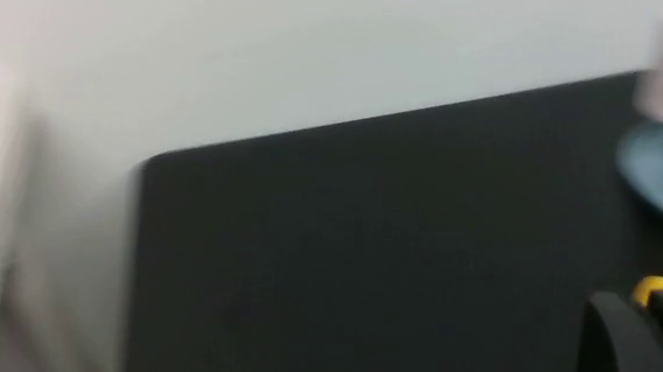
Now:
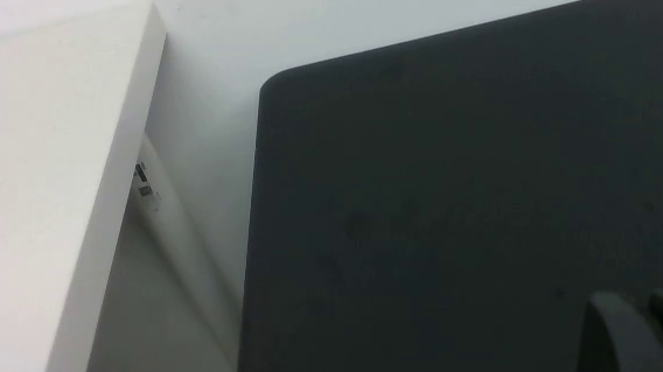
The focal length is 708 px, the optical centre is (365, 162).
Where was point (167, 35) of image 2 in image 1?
[42, 117]
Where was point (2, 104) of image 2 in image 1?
out of view
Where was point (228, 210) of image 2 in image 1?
[93, 290]
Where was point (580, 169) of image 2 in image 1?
[442, 267]
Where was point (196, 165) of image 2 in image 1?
[62, 244]
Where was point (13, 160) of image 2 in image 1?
out of view
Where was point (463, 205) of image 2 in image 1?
[336, 301]
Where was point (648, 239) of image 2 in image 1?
[499, 337]
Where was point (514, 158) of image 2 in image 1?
[383, 253]
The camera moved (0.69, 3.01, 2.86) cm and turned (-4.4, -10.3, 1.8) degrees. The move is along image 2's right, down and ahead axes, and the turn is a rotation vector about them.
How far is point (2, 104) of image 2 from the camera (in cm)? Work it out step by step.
Same point in image 1: out of view, so can't triangulate
Depth by eye ≈ 55.8 cm
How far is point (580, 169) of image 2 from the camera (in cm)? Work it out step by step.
Same point in image 1: (442, 267)
Lens distortion: small
Without the rotation = (442, 267) rotated by (4.4, 10.3, -1.8) degrees = (576, 210)
Disparity in y = 210 - 169 = 41 px
Pixels from centre = 210 - 162 = 48 px
Depth = (focal length * move down - pixels from centre * move ahead) / disparity = (708 * 3.01 - 48 * 2.86) / 41 = (2131.08 - 137.28) / 41 = 1993.8 / 41 = 48.6 cm
